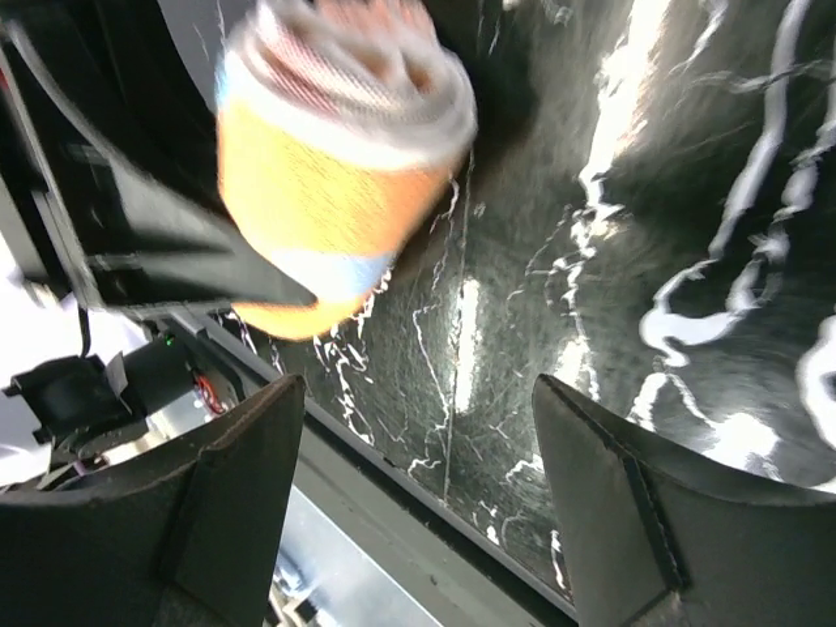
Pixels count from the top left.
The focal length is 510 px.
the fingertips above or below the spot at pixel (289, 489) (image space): above
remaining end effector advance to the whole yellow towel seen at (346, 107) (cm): 4
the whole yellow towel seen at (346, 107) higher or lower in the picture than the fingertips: higher
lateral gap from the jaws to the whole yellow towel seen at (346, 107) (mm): 16 to the left
